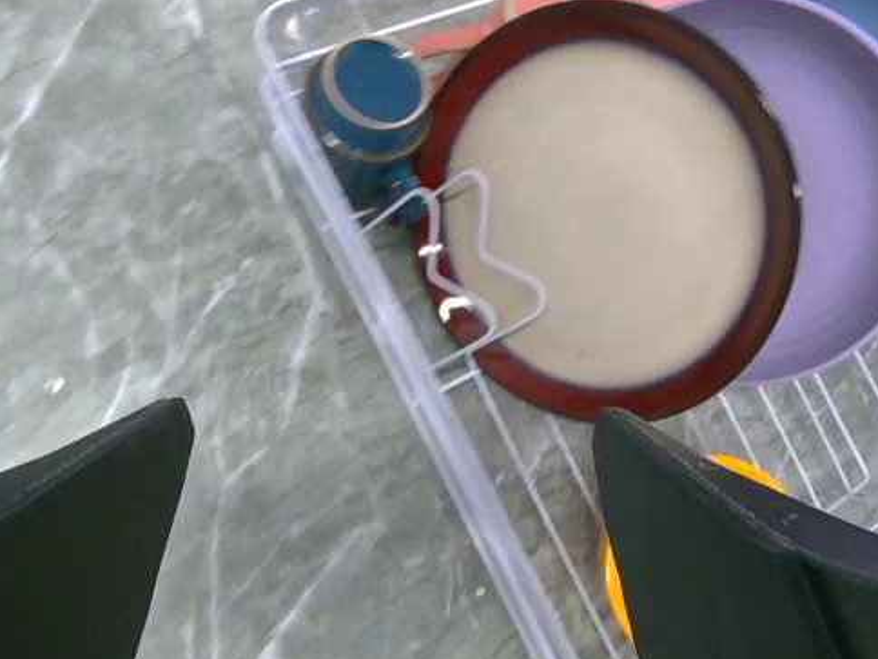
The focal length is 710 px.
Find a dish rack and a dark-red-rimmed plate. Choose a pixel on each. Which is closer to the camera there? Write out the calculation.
Dish rack: pixel (853, 434), depth: about 50.8 cm
Dark-red-rimmed plate: pixel (632, 153), depth: about 32.5 cm
Comparison: 32.5 < 50.8
Closer to the camera: dark-red-rimmed plate
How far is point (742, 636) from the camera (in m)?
0.083
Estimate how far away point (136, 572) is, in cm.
12.3
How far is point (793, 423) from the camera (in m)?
0.494
